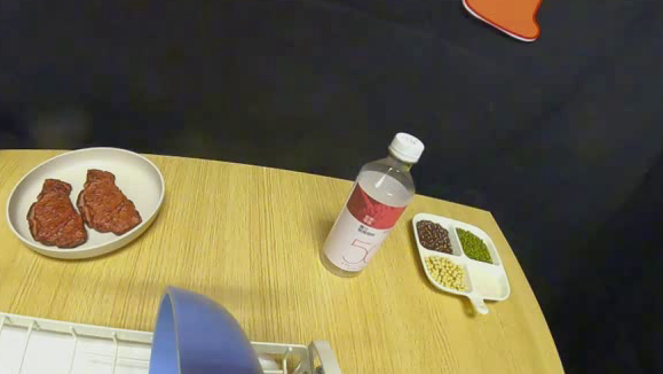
What's the distance to the wooden table at (251,233) from the camera position in m? Number only.
0.425
At what distance from the camera does the spot at pixel (267,244) appear in m? Number only.
0.416
The bottle at (371,208) nearer to the lens than the divided dish at (460,258)? Yes or no?
yes
how far away is the wooden table at (251,233) from the bottle at (371,208)
Give it in m. Number only.
0.155
How much is the distance from the spot at pixel (23,162) to the spot at pixel (140,343) in m? Number only.
0.387
Say the depth of the spot at pixel (30,130). Give it in m. Number only.
0.486
distance from the spot at pixel (309,270) to the divided dish at (460,258) in m? Number only.
0.215
The spot at pixel (140,343) or the spot at pixel (472,277): which one is farther away from the camera?
spot at pixel (472,277)
